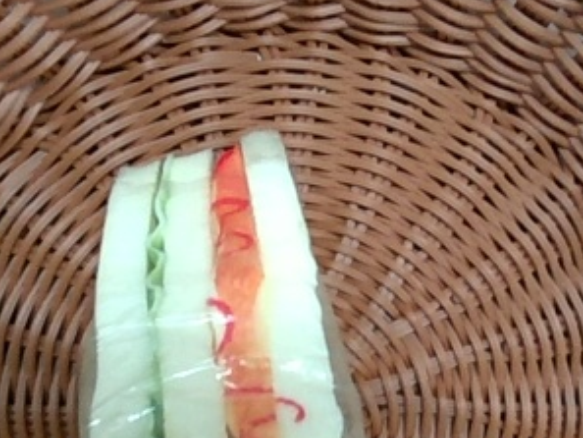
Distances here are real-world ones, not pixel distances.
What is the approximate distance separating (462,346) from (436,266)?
2.5cm

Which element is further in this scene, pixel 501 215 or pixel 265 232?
pixel 501 215

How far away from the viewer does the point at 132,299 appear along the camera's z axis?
0.161 m

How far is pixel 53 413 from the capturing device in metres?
0.219

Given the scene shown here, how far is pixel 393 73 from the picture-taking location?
0.228m

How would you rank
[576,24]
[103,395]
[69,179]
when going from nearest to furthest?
[103,395] < [576,24] < [69,179]

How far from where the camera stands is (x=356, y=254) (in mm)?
224

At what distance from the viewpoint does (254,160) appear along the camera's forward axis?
18.6 centimetres

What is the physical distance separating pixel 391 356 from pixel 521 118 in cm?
8.0

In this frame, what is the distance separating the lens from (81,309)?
0.221 metres

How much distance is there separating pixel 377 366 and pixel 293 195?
0.070m

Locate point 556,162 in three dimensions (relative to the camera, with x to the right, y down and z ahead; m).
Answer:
(0.079, -0.017, 0.231)

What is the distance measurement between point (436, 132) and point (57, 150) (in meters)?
0.110

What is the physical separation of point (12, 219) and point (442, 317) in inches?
5.05

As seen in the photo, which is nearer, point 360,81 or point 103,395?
point 103,395

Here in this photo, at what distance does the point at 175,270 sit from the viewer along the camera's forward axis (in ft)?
0.537

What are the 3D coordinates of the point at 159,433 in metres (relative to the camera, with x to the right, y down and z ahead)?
(-0.025, 0.041, 0.141)

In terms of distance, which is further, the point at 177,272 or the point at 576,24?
the point at 576,24

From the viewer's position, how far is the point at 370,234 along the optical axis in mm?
225

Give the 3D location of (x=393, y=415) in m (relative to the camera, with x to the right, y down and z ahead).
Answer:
(0.030, 0.058, 0.221)

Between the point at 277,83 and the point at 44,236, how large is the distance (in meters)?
0.081

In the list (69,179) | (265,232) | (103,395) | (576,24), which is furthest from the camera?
(69,179)

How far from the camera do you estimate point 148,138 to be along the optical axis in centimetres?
22.3
